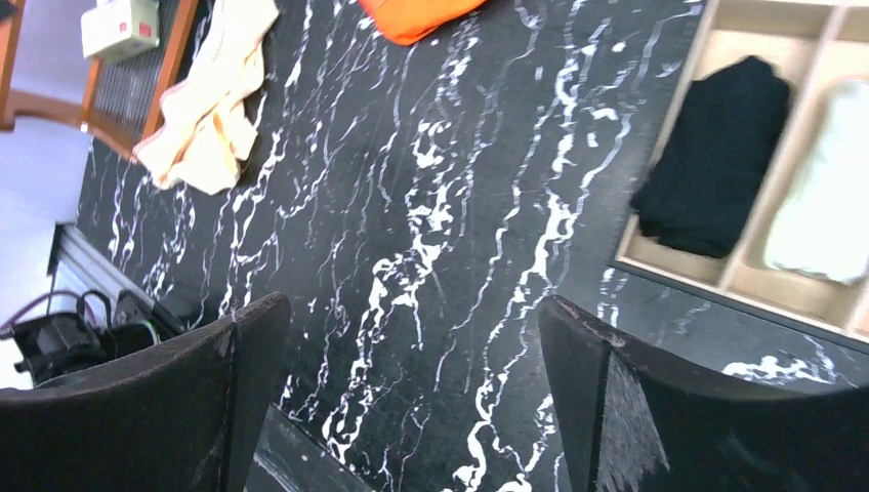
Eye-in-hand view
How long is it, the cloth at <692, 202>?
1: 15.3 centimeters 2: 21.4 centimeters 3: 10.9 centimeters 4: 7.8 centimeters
3
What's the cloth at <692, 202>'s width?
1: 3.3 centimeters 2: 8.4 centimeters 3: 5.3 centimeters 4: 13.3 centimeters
3
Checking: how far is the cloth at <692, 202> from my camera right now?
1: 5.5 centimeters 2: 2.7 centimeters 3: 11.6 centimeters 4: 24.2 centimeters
4
